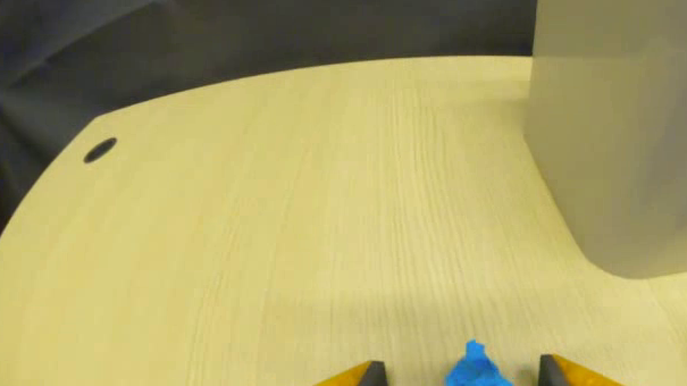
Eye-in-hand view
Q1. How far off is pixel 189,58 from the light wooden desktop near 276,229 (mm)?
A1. ~507 mm

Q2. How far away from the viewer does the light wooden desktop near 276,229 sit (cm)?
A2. ~26.1 cm

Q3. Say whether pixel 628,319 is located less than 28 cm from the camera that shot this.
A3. Yep

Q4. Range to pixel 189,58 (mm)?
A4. ~584 mm

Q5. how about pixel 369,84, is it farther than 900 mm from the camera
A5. Nope

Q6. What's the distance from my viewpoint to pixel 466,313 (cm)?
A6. ~17.8 cm

